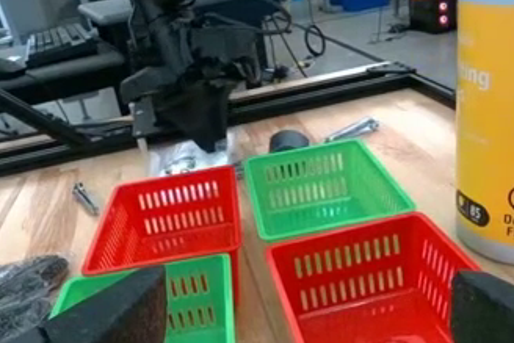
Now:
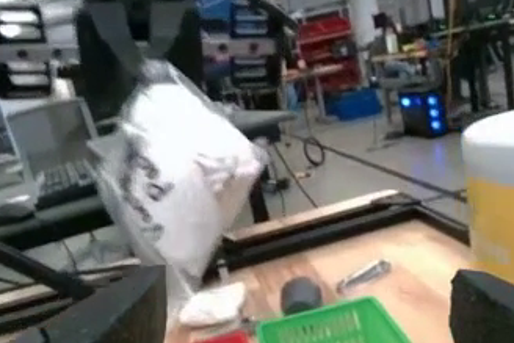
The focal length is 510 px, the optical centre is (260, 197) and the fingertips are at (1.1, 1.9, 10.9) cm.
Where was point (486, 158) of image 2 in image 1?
out of view
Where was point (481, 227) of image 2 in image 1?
[466, 51]
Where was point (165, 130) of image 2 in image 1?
out of view
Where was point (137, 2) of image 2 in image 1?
out of view
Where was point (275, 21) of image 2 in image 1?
out of view
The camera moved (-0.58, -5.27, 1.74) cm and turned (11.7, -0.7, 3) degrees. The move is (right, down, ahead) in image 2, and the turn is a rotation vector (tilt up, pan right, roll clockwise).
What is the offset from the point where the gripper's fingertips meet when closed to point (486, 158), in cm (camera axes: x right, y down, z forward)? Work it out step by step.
Same point in image 1: out of view, so can't triangulate
Depth by eye ≈ 31.0 cm
Right of the camera = (x − centre x) × depth / focal length = (486 − 260) × 31.0 / 510 = 13.7 cm
Down from the camera = (y − centre y) × depth / focal length = (158 − 197) × 31.0 / 510 = -2.4 cm
From the fingertips = (right, down, depth) − fingertips = (13.7, -2.4, 31.0) − (1.1, 1.9, 10.9) = (12.6, -4.3, 20.1) cm
Between the fingers? no
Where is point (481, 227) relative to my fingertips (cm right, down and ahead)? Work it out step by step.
Same point in image 1: (466, 51)
Lens distortion: small
With the camera's turn undone = (466, 51) rotated by (-11.7, 0.7, -3) degrees = (460, 148)
Parallax in y = 148 − 227 = -79 px
Pixels from centre = 148 − 197 = -49 px
Depth = (focal length × move down − pixels from centre × move ahead) / parallax = (510 × (-5.27) − (-49) × 1.74) / (-79) = (-2687.7 − (-85.26)) / (-79) = -2602.44 / (-79) = 32.9 cm
Right of the camera ≈ 14.4 cm
Down from the camera ≈ 2.0 cm
From the fingertips = (right, down, depth) − fingertips = (14.4, 2.0, 32.9) − (1.1, 1.9, 10.9) = (13.3, 0.1, 22.0) cm
Between the fingers? no
